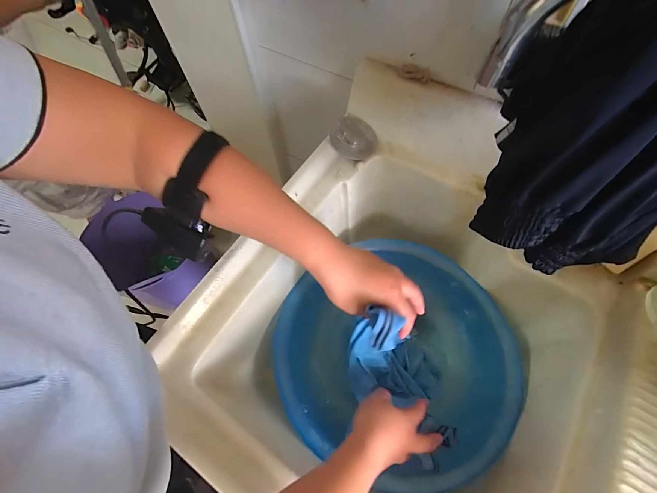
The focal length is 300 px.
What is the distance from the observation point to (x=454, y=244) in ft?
1.829

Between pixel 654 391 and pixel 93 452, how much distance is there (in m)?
0.488

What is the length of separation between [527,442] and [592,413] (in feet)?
0.304

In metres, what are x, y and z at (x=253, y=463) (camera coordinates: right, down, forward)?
(-0.081, 0.235, 0.321)

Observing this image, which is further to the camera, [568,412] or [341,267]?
[568,412]

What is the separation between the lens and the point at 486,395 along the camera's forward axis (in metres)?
0.424

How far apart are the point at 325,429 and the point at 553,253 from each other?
14.02 inches

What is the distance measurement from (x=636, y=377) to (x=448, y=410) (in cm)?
21.3

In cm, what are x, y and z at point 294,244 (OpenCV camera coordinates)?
(-3.2, -0.2, 28.0)

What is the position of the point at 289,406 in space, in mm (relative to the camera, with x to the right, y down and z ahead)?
(-57, 234, 432)

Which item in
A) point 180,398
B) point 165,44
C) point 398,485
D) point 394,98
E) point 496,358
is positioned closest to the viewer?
point 180,398

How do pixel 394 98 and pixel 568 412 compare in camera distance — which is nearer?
pixel 568 412

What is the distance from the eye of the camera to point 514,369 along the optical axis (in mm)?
429

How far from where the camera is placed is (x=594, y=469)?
0.965 feet

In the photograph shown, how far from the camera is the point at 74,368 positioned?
0.583ft

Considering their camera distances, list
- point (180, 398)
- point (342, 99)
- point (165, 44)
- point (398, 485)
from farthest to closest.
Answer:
1. point (165, 44)
2. point (342, 99)
3. point (398, 485)
4. point (180, 398)

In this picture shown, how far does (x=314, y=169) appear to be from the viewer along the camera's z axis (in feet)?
1.636

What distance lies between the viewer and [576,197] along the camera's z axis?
0.216 meters

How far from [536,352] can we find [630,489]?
0.664 feet

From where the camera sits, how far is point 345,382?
44.2 centimetres

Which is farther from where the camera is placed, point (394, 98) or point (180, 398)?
point (394, 98)

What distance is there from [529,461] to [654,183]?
1.139 feet

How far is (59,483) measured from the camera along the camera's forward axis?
15.0 centimetres
